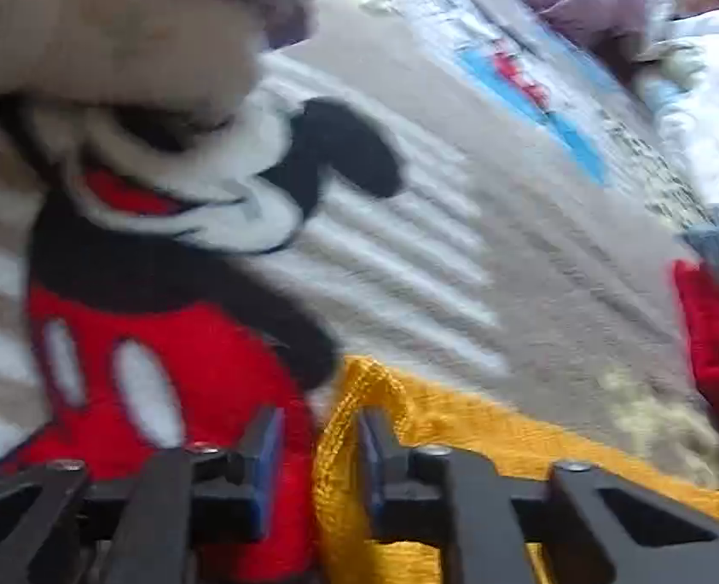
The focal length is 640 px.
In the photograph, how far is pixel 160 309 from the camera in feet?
0.54

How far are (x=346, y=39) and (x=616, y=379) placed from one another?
0.26 m

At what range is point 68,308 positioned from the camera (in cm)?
14.6

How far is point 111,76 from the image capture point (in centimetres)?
18.3

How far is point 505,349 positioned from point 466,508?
0.600 feet

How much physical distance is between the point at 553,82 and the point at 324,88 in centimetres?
51.2

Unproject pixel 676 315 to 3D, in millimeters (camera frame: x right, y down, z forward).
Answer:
(249, 19, 453)

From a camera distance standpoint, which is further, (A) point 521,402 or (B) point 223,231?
(A) point 521,402

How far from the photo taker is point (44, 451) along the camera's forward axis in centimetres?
12.0

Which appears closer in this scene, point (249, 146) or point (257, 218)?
point (257, 218)

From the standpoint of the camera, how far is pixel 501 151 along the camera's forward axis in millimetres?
414

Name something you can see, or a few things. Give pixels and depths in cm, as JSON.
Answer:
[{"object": "yellow knit", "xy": [495, 432], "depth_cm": 21.0}]

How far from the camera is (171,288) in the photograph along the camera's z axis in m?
0.17

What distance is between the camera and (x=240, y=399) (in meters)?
0.16

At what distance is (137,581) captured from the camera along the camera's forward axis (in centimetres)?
6.3

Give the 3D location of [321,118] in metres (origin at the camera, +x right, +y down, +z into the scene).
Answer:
(-0.017, -0.080, 0.285)

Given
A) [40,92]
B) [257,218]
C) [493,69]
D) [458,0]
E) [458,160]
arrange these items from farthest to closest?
[458,0]
[493,69]
[458,160]
[257,218]
[40,92]

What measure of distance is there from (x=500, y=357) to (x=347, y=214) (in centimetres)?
8.5
